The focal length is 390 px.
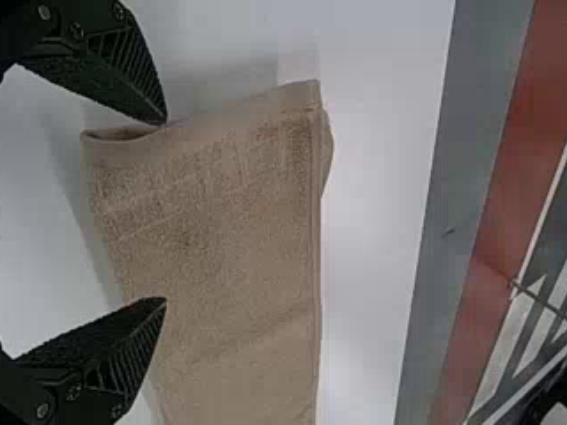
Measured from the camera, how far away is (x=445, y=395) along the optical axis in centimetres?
357.1

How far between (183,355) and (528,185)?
2.724m

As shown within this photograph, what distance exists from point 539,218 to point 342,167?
3102 mm

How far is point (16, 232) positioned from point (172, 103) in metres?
0.115

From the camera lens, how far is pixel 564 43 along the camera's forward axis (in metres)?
1.874

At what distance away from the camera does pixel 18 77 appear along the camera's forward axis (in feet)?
0.640

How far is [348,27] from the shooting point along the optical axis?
0.887 feet

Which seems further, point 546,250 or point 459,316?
point 546,250

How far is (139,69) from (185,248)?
0.151m

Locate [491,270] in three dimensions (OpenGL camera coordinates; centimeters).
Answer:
(156.4, -43.3, -275.8)

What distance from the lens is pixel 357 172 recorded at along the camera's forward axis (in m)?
0.345

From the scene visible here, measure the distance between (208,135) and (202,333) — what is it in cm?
17.5

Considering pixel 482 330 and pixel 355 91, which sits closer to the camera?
pixel 355 91

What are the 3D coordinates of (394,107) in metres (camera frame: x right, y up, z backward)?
(0.098, 0.093, -0.331)

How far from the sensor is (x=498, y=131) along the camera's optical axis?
1.940 m

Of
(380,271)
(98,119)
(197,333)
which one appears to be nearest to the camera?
(98,119)

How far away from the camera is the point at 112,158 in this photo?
0.745ft

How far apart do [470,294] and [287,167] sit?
2.906 metres

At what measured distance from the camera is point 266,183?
0.956 ft

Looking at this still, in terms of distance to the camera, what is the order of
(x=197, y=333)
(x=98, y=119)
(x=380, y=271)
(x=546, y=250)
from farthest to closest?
(x=546, y=250) → (x=380, y=271) → (x=197, y=333) → (x=98, y=119)

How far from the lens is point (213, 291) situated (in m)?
0.318

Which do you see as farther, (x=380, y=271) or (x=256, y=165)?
(x=380, y=271)

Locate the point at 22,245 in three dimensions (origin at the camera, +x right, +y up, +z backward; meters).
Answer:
(-0.150, -0.019, -0.233)
